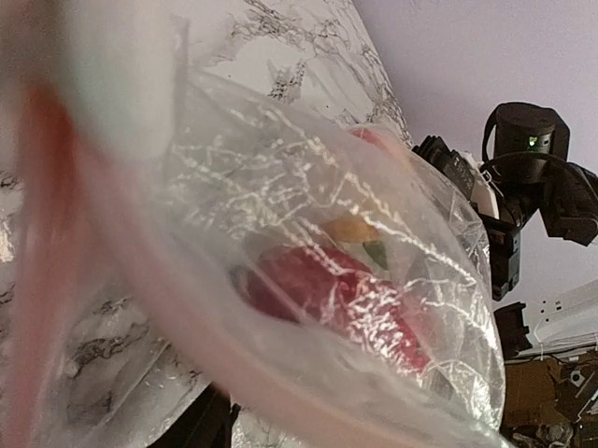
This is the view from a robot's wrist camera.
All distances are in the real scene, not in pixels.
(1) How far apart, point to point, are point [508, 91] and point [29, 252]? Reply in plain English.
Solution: They're about 0.707 meters apart.
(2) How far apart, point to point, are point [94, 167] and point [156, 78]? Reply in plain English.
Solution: They're about 0.057 meters apart.
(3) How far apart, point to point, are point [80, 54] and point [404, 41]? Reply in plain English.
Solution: They're about 0.631 meters apart.
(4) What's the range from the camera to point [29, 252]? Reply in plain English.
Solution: 0.077 meters or so.
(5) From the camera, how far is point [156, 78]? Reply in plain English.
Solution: Depth: 0.128 meters.
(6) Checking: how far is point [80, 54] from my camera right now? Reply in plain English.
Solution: Close to 0.093 meters.
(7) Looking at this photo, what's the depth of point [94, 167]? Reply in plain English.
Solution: Roughly 0.099 meters.
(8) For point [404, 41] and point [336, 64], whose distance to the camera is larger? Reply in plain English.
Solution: Point [404, 41] is the more distant one.
